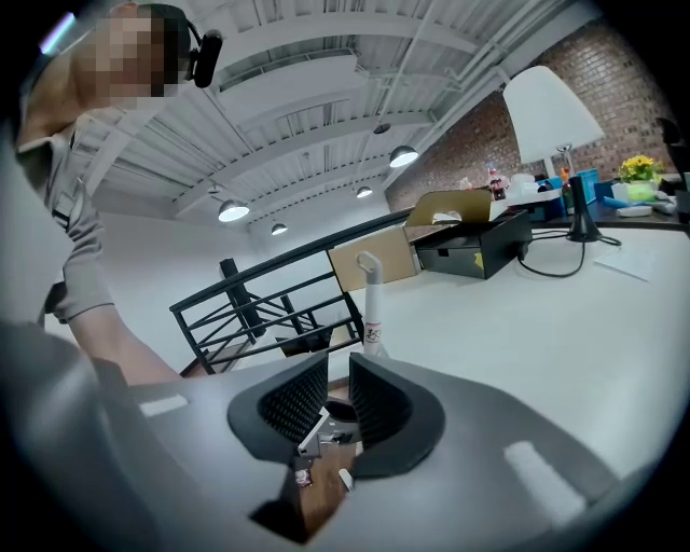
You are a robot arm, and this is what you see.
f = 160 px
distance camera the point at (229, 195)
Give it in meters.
3.3 m
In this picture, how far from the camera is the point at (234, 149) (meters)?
2.0 m
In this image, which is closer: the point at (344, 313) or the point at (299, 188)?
The point at (299, 188)
